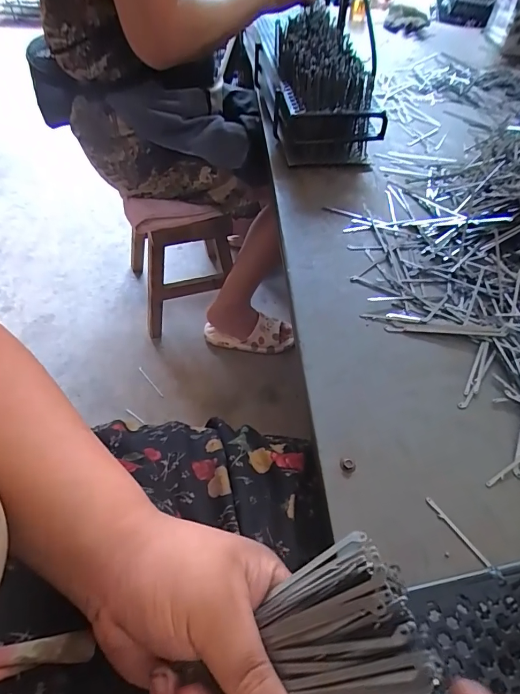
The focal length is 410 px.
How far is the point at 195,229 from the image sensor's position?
86.8cm

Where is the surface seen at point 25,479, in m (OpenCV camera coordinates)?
(-0.121, 0.069, 0.215)

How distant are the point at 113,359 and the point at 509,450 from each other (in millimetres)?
882

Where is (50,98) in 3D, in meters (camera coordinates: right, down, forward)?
(-0.359, -0.425, 0.720)

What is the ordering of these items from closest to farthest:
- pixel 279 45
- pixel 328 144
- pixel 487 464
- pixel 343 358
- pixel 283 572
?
pixel 283 572, pixel 487 464, pixel 343 358, pixel 328 144, pixel 279 45

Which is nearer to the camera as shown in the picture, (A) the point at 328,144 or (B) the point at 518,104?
(A) the point at 328,144

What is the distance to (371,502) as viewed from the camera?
345 mm

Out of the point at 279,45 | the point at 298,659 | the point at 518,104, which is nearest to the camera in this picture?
the point at 298,659

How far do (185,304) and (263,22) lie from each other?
24.87 inches

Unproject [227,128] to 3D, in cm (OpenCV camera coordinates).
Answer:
(-6.4, -43.5, 83.2)

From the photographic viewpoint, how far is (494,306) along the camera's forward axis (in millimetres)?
488

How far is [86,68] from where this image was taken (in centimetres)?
64.7

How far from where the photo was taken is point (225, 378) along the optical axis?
3.341 ft

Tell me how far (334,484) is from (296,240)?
1.070 feet

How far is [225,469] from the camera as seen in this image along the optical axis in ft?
1.30

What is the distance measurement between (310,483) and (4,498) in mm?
259

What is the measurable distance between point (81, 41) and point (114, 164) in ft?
0.62

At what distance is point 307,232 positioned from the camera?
22.10 inches

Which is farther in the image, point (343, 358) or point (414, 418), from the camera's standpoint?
point (343, 358)

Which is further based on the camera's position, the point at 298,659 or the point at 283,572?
the point at 283,572

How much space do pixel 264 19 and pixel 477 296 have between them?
69.7cm

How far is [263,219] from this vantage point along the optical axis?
0.92 m

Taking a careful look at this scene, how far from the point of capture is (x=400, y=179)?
0.66 m
